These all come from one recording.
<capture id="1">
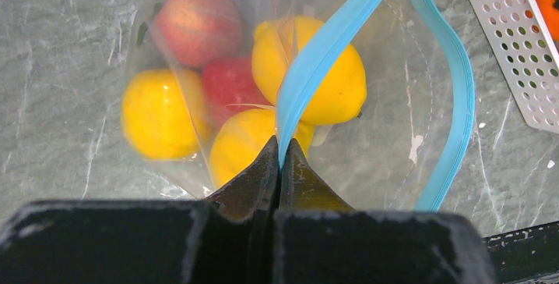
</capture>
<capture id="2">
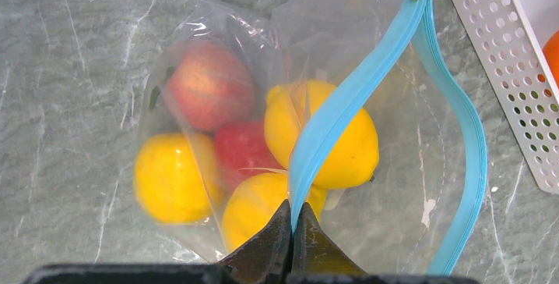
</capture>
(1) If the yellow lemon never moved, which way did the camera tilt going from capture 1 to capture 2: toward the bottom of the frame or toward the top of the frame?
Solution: Toward the top of the frame.
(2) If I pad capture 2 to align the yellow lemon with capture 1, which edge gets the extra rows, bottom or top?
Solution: Bottom.
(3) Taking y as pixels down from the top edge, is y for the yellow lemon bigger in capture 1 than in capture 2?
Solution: No.
